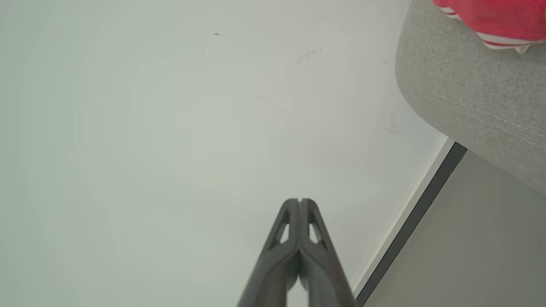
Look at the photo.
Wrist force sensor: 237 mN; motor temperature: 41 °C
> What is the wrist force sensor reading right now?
237 mN
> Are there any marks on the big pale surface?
Yes, it has a few faint scuffs and a small dark mark near the top.
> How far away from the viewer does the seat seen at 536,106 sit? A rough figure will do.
17cm
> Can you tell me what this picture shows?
A grey gripper points at a plain pale wall, with a baseboard, a dark strip along its edge, and a rounded grey fabric piece with something red and white on it at the upper right.
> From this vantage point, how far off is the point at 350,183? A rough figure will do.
63cm
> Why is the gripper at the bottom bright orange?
It isn't orange; it's grey.
